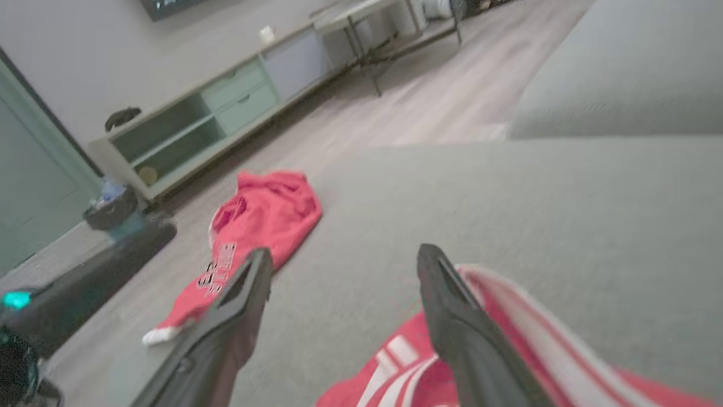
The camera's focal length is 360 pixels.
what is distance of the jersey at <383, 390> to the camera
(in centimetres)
About 16 centimetres

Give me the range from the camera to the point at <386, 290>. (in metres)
About 0.28 metres

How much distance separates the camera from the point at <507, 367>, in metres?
About 0.07 metres

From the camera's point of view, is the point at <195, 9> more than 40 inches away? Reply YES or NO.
YES

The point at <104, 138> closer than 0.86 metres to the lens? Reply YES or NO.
NO

